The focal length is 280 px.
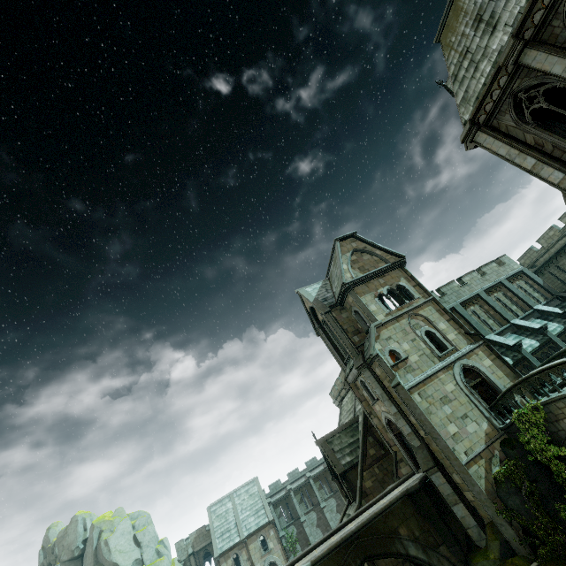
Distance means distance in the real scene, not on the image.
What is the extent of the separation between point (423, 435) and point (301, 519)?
3758cm

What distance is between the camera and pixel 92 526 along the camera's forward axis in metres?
41.0

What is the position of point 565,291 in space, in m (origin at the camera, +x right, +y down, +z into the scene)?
(26.72, 0.79, 26.77)

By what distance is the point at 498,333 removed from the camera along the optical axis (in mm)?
23703

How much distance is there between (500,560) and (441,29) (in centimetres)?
2875

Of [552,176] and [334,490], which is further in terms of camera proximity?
[334,490]

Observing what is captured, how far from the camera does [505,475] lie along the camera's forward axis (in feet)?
48.5

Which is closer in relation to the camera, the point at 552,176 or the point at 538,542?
the point at 552,176

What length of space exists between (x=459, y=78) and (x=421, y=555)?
25978mm

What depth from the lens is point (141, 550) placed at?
1558 inches

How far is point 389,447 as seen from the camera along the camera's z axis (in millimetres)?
21531

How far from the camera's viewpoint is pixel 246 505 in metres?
43.3

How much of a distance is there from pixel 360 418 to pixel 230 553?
97.4ft

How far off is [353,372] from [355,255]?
33.3 ft

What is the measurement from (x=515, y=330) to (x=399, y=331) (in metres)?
11.5

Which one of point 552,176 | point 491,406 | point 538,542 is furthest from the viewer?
point 491,406

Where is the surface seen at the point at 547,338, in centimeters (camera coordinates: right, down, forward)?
(2062, 430, 2203)

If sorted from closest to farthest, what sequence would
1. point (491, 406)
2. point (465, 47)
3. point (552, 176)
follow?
1. point (552, 176)
2. point (465, 47)
3. point (491, 406)

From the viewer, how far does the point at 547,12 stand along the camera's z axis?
11.2 m

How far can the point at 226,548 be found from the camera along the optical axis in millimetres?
38438

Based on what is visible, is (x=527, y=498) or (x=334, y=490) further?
(x=334, y=490)

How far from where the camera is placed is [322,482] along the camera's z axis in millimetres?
47469

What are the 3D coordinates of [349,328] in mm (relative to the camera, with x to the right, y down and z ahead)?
(5585, 3810, 23672)
